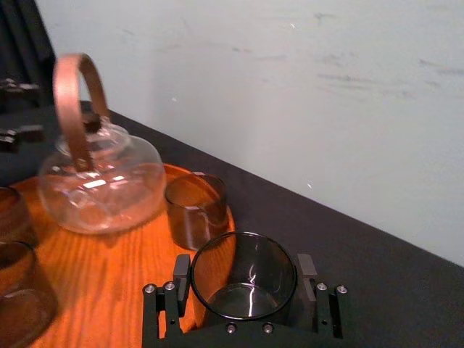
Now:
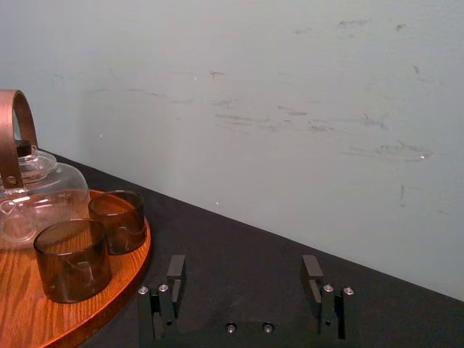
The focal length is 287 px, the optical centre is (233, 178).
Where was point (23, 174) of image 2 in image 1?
[96, 154]
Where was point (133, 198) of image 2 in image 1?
[216, 183]
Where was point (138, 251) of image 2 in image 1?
[220, 247]
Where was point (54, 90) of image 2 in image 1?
[125, 48]
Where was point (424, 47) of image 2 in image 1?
out of view
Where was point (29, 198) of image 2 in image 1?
[104, 181]
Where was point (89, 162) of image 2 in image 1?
[159, 128]
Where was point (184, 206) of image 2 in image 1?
[268, 187]
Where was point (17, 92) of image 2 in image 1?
[83, 56]
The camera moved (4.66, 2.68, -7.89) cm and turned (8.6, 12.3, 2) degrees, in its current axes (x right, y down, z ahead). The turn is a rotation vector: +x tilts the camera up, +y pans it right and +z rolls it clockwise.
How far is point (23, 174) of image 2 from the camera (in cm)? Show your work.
Same point in image 1: (96, 154)
Lens distortion: small
Corrected for the turn = (96, 154) rotated by (-8.6, -12.3, -2) degrees = (10, 204)
Shift in y = 204 − 174 = 30 px
Pixels from centre = 204 − 178 = 26 px
Depth = (focal length × move down − pixels from centre × move ahead) ÷ shift = (287 × 2.68 − 26 × (-7.89)) ÷ 30 = (769.16 − (-205.14)) ÷ 30 = 974.3 ÷ 30 = 32.5 cm
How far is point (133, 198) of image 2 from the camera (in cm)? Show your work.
Same point in image 1: (216, 183)
Lens distortion: small
Corrected for the turn = (216, 183) rotated by (-8.6, -12.3, -2) degrees = (153, 229)
Shift in y = 229 − 198 = 31 px
Pixels from centre = 229 − 178 = 51 px
Depth = (focal length × move down − pixels from centre × move ahead) ÷ shift = (287 × 2.68 − 51 × (-7.89)) ÷ 31 = (769.16 − (-402.39)) ÷ 31 = 1171.55 ÷ 31 = 37.8 cm
